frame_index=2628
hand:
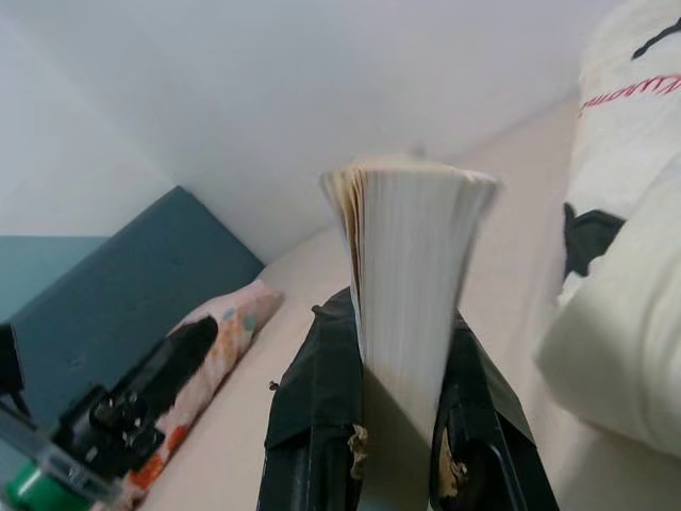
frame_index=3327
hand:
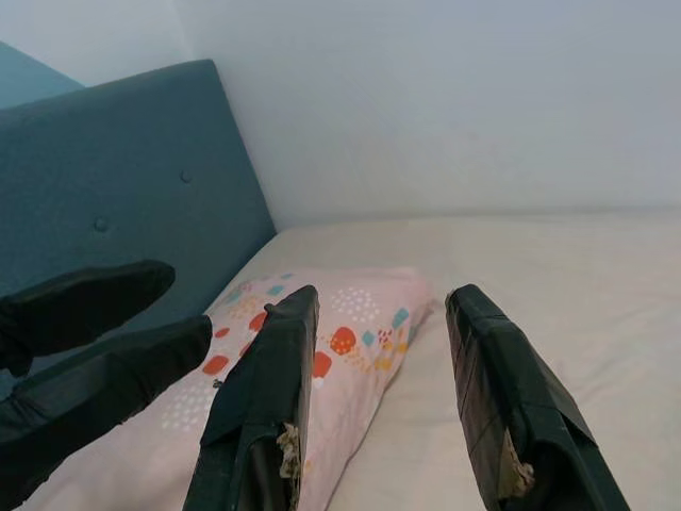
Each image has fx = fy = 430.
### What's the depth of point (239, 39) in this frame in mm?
Depth: 937mm.

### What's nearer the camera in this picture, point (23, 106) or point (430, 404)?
Point (430, 404), by the look of it.

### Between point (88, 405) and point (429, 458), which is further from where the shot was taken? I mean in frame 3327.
The farther one is point (429, 458).

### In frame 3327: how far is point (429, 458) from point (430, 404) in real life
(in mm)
My estimate is 76mm.

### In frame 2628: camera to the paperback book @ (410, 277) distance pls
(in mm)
The camera is 67mm from the paperback book @ (410, 277).

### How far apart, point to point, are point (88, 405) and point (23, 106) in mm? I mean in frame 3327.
Roughly 707mm.

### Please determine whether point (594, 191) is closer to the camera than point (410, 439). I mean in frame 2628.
no

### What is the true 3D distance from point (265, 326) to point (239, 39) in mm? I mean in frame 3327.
Roughly 994mm in a straight line.

